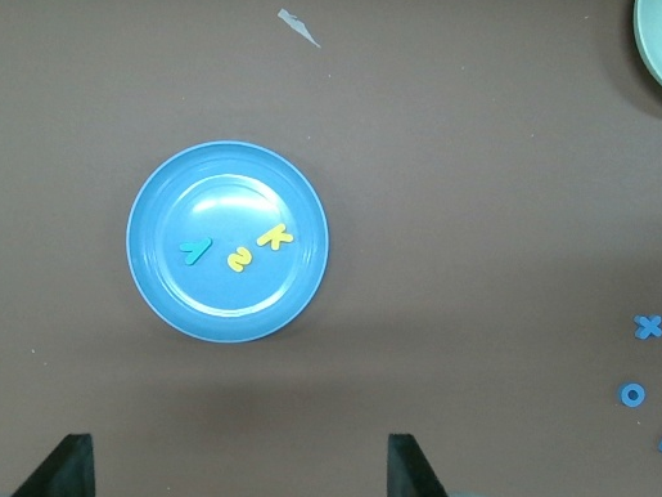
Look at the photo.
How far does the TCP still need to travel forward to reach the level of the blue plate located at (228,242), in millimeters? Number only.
344
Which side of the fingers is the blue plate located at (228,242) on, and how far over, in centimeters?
3.6 to the left
